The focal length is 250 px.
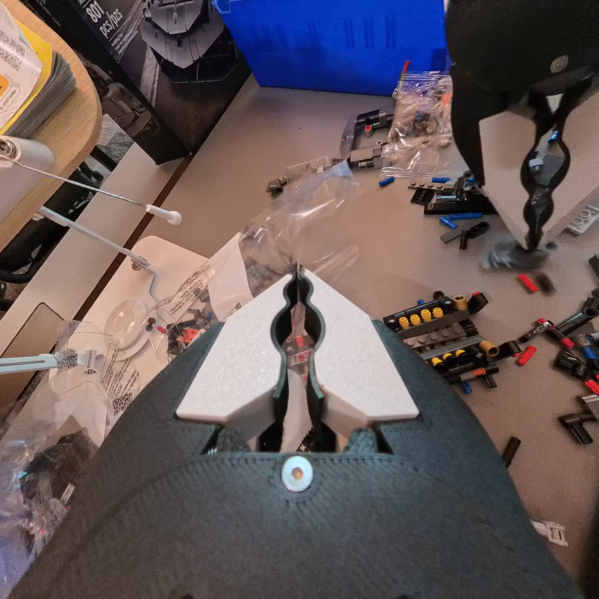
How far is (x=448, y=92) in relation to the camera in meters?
0.233

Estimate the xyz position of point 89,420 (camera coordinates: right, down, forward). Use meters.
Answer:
(-0.229, 0.131, 0.273)

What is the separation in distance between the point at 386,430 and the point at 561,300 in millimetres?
211

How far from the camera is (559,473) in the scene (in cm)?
15.3

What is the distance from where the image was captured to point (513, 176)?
0.155 m

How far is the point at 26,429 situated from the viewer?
10.84 inches

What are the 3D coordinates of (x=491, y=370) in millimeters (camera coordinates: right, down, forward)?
(127, 47, 167)

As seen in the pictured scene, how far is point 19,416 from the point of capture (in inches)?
11.81

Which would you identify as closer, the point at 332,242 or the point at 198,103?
the point at 332,242

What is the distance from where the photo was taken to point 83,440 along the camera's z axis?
0.859 feet

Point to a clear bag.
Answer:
(308,220)

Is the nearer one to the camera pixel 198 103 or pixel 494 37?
pixel 494 37

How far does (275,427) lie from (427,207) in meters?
0.233

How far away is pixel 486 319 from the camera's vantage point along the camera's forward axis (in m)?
0.193

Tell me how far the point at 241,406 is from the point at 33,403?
1.294 feet

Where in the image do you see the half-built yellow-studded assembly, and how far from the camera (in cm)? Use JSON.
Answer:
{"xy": [444, 337], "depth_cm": 17.4}

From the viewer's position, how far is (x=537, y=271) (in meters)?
0.194

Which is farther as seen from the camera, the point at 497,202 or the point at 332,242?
the point at 332,242

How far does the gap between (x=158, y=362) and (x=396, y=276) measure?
0.259 metres
